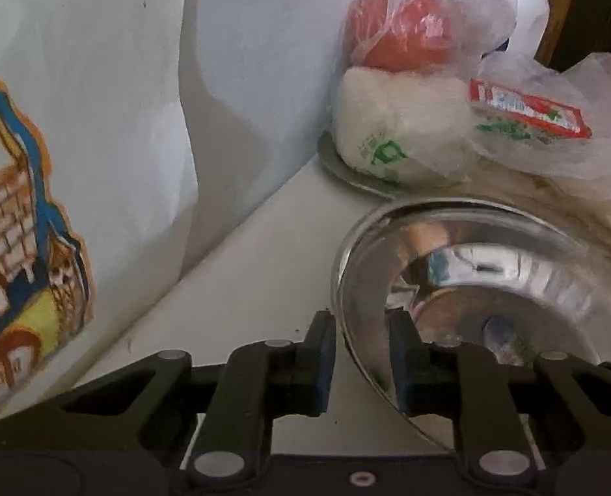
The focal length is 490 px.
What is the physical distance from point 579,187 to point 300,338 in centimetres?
18.8

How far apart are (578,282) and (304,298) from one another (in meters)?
0.13

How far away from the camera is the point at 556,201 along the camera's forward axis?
0.26 metres

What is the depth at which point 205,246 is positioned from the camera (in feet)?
0.79

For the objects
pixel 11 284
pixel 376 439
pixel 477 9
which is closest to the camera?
pixel 11 284

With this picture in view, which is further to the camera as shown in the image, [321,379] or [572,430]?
[321,379]

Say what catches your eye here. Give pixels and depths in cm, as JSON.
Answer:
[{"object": "white worktop", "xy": [253, 252], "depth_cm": 24.7}]

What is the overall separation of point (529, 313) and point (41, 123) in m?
0.22

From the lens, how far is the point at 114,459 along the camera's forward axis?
0.205ft

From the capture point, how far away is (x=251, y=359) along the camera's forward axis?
0.314ft

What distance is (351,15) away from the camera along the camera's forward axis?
288 millimetres

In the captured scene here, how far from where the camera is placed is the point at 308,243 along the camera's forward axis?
0.26 meters

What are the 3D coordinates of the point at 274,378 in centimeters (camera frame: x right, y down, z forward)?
(-0.6, 2.6, 9.6)

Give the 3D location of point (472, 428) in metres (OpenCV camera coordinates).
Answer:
(0.025, 0.028, 0.068)

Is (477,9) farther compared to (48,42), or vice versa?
(477,9)

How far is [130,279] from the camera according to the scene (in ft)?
0.59

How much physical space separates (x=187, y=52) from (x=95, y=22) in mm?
53

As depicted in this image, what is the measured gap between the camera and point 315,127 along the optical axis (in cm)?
31.1
